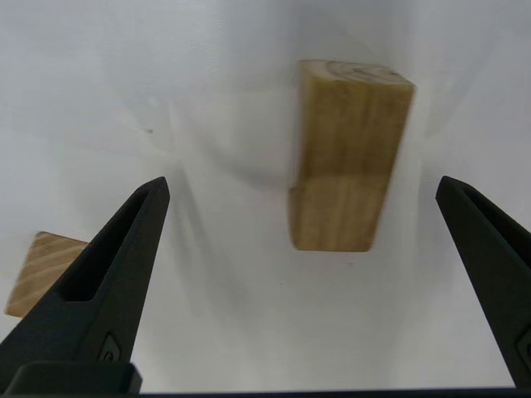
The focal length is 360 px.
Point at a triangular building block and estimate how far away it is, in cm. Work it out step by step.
Position in the image: (41, 271)
Edge pixels: (6, 303), (64, 236)
Size in pixels = sqrt((64 - 6)^2 + (303 - 236)^2) = 89 px
Physical size: about 3.7 cm
Distance from the camera = focal length * physical size / size in pixels = 360 * 3.7 / 89 = 15.0 cm
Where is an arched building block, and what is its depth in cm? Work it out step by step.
Position in the image: (345, 161)
Edge pixels: (301, 154), (395, 161)
Size in pixels = sqrt((395 - 301)^2 + (161 - 154)^2) = 94 px
Physical size: about 2.9 cm
Distance from the camera = focal length * physical size / size in pixels = 360 * 2.9 / 94 = 11.1 cm
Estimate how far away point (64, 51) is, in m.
0.118
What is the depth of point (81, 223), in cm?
15.5
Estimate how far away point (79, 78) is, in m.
0.123
